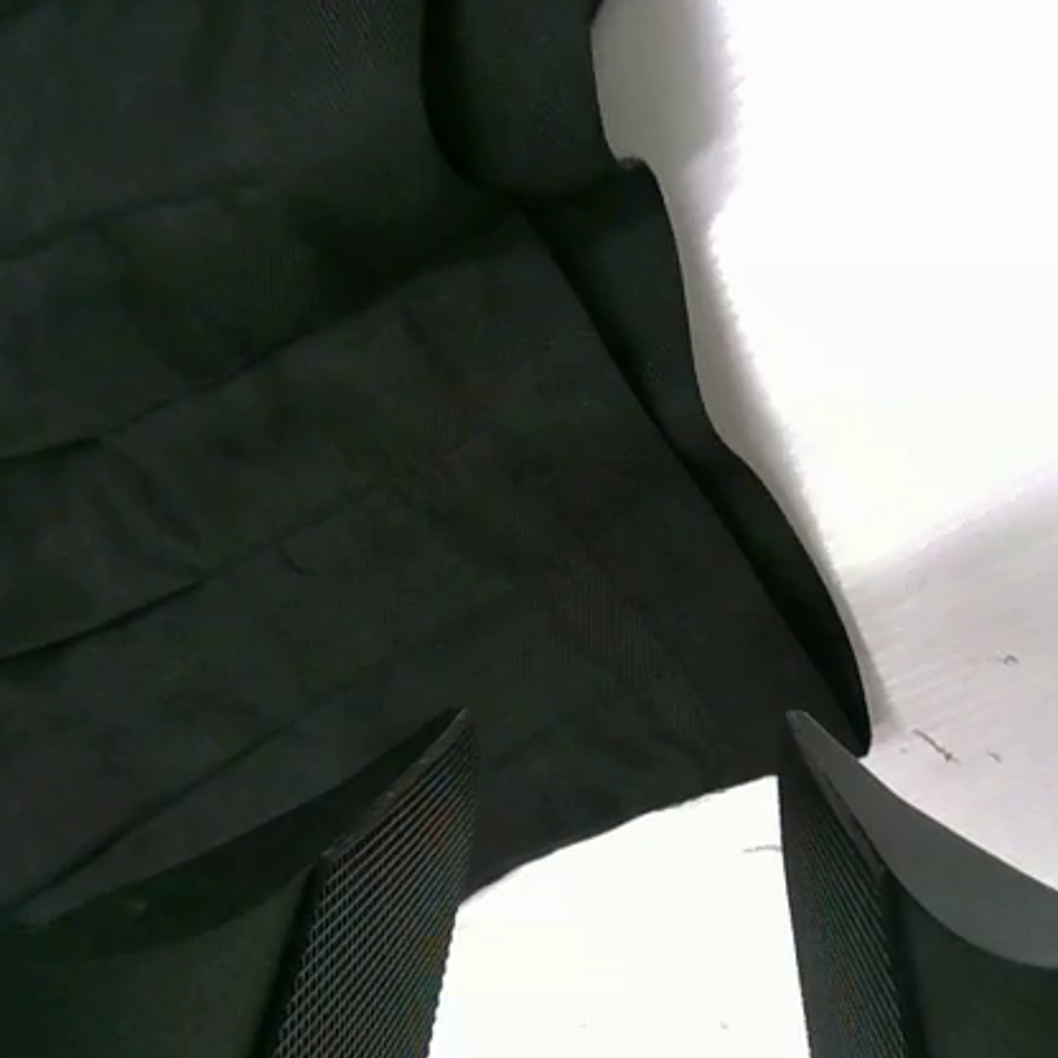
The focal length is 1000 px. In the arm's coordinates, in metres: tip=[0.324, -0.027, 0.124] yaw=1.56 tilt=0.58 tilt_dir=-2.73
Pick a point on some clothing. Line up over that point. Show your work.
Clothing: at (235, 433)
Where the gripper would land: (752, 536)
Gap right in the image ≈ -0.145 m
Gap up in the image ≈ 0.018 m
Image right, in the arm's axes = (cos(yaw), sin(yaw)) = (cos(1.56), sin(1.56)) = (0.011, 1.000)
Image up, in the arm's axes = (-sin(yaw), cos(yaw)) = (-1.000, 0.011)
Move = gap right × image right + gap up × image up = -0.145 × (0.011, 1.000) + 0.018 × (-1.000, 0.011) = (-0.020, -0.145) m
Target = tip + move = (0.324, -0.027) + (-0.020, -0.145) = (0.304, -0.172) m
Distance to move = √((-0.020)² + (-0.145)²) = 0.146 m
Lined up to begin with (within 0.02 m)? 0.146 ≥ 0.02, so no
